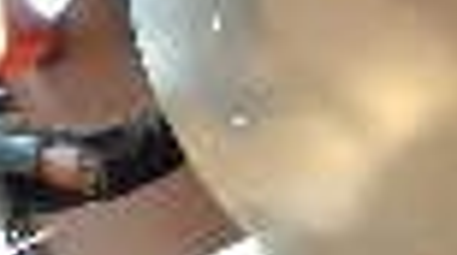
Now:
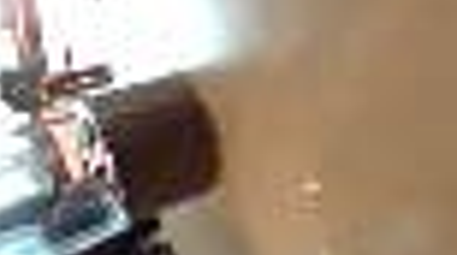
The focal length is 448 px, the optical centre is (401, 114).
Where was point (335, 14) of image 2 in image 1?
out of view
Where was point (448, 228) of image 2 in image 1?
out of view
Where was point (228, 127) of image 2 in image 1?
out of view
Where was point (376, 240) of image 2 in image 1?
out of view
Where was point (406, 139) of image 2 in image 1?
out of view
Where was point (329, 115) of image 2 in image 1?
out of view
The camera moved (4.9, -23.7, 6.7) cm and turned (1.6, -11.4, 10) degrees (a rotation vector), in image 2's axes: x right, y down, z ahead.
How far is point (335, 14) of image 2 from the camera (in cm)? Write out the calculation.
Same point in image 1: out of view, so can't triangulate
Depth ≈ 22.8 cm
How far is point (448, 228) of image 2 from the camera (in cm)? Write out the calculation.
Same point in image 1: out of view, so can't triangulate
Depth ≈ 22.0 cm
